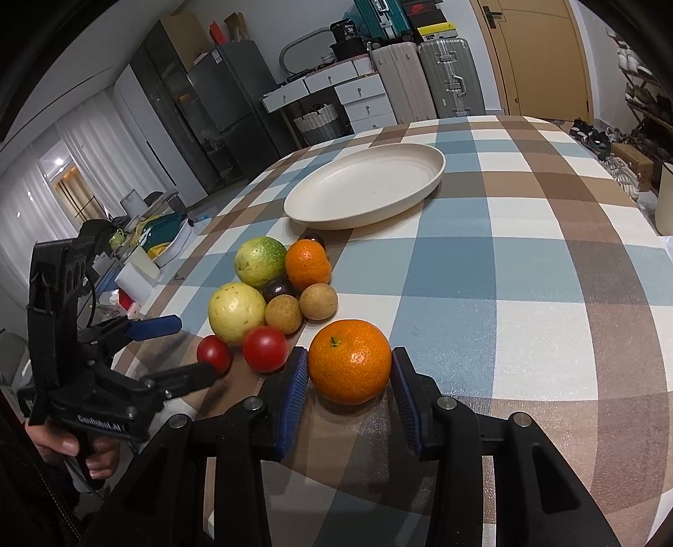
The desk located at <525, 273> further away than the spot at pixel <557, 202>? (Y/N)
N.

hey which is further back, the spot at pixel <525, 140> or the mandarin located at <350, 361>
spot at pixel <525, 140>

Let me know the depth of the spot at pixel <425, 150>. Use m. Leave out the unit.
0.297

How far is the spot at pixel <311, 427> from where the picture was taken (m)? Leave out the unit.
0.132

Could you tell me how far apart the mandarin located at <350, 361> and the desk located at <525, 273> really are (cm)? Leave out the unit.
13.8

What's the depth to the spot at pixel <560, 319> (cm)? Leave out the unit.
11.2

